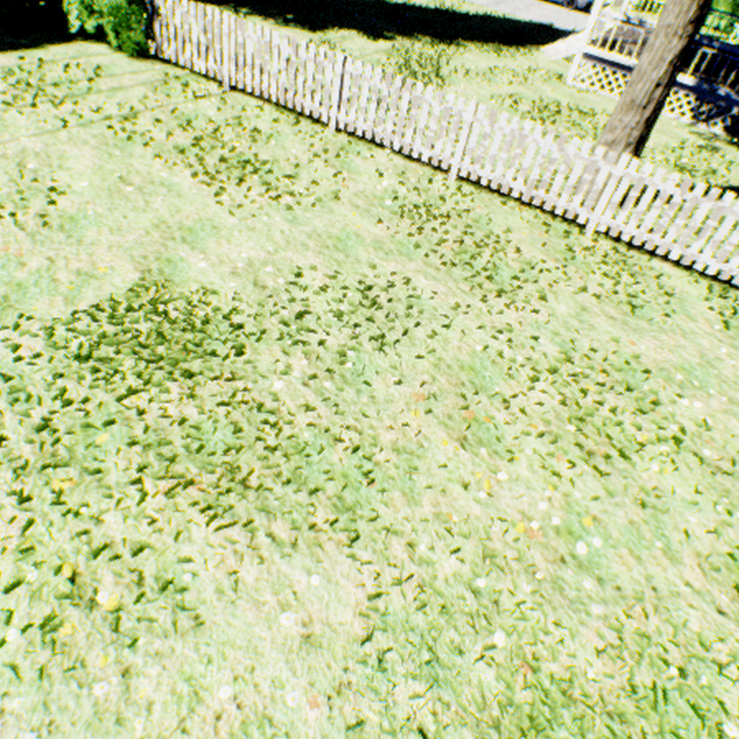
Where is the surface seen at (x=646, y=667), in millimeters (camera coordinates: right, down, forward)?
(2006, 2129, 3955)

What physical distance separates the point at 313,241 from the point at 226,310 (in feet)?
5.98

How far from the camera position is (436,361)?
5808 millimetres

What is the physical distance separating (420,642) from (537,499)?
1.66 m

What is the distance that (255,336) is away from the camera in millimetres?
5625

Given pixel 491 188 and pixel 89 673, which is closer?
pixel 89 673

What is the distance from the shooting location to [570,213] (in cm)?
837

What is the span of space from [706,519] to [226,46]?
35.0 ft

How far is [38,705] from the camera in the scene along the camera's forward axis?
10.9 ft

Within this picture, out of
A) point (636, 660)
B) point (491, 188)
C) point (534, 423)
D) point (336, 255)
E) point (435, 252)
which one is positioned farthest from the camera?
point (491, 188)

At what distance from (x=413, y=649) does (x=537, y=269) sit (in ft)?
17.8

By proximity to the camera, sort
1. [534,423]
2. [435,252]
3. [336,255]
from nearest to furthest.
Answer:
[534,423]
[336,255]
[435,252]

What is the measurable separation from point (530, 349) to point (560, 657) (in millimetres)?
3282

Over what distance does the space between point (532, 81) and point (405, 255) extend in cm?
1119

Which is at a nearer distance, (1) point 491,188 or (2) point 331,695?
(2) point 331,695

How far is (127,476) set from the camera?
4337 mm

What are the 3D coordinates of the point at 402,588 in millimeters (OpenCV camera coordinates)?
(251, 1581, 4025)

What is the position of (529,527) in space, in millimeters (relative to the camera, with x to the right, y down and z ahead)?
(1367, 1321, 4581)

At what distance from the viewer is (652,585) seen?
4396 millimetres

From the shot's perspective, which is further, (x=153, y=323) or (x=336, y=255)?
(x=336, y=255)

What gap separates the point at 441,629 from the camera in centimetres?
387

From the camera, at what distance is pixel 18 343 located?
5.07 meters

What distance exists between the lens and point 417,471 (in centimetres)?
479
